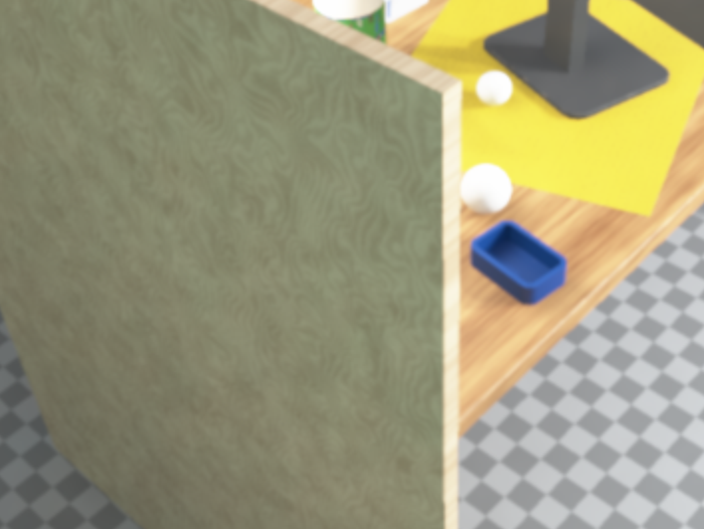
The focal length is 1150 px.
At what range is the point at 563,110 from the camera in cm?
147.4

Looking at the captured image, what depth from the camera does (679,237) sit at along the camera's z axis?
8.566 feet

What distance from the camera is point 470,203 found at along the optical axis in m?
1.336

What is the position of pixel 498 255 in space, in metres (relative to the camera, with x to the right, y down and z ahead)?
(0.165, -0.010, 1.306)

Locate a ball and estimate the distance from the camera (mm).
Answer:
(486,189), 1320 mm

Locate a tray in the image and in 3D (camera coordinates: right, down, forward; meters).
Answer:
(518,263), at (0.186, -0.001, 1.295)

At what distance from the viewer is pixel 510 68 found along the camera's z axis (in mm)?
1548

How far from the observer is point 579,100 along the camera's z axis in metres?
1.486

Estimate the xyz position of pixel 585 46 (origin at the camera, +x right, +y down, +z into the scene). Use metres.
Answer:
(0.307, -0.287, 1.513)

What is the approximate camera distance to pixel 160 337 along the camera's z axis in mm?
1518

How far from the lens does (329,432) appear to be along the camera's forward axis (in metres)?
1.303

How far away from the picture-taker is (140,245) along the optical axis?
139.0 centimetres
